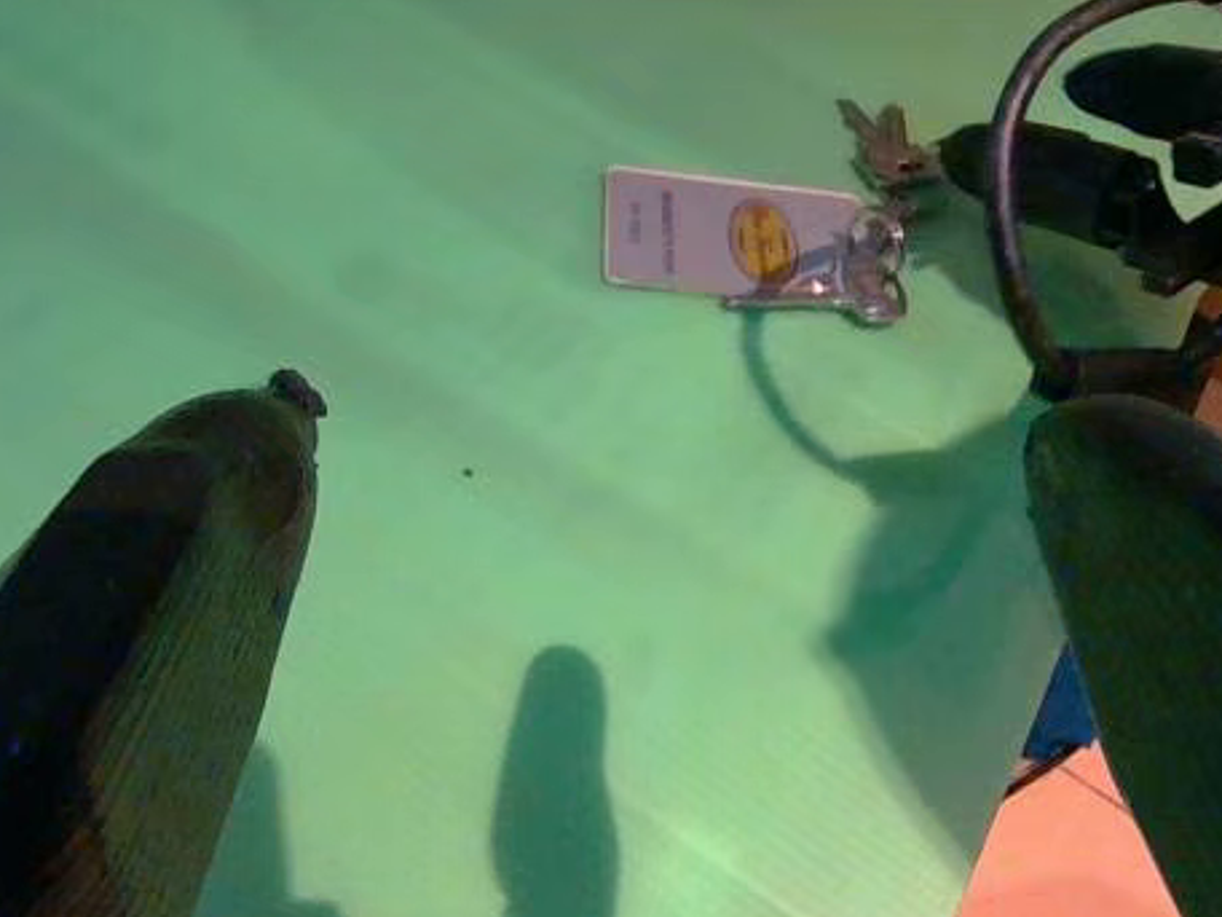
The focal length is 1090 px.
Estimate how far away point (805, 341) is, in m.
0.307
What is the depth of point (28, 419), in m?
0.254
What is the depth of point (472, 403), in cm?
27.5
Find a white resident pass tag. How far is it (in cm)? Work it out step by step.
Position in the image: (698, 234)
Edges: (606, 224), (830, 248)
Apparent span = √((830 − 606)² + (248 − 224)²) = 225 px
Real span ≈ 6.9 cm
Depth = focal length × real span ÷ apparent span = 1090 × 6.9 ÷ 225 = 33.4 cm
